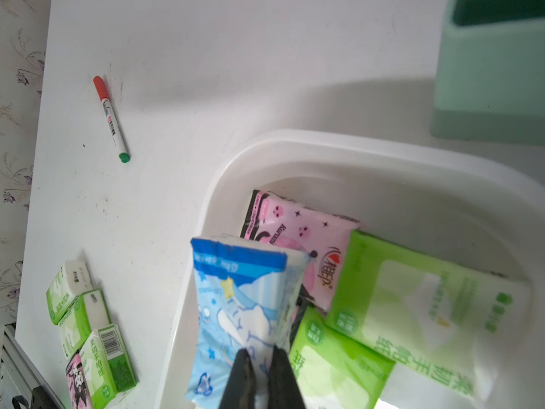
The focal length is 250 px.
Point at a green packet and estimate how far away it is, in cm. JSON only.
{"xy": [438, 315], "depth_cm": 10.7}
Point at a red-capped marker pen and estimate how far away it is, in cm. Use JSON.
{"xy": [98, 81], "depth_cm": 33.9}
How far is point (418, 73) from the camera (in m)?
0.150
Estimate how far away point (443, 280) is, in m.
0.106
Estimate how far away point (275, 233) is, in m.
0.156
